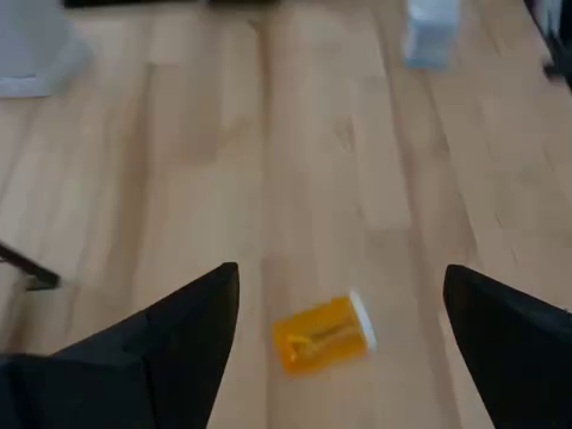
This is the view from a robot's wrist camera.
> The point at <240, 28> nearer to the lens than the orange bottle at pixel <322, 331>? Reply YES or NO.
NO
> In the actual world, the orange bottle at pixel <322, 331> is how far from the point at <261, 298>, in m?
about 0.071 m
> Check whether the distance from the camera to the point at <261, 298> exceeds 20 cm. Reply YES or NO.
YES
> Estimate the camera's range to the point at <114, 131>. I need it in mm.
about 425 mm
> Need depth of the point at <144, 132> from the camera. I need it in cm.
about 42.1 cm
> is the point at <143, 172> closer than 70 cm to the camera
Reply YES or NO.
YES
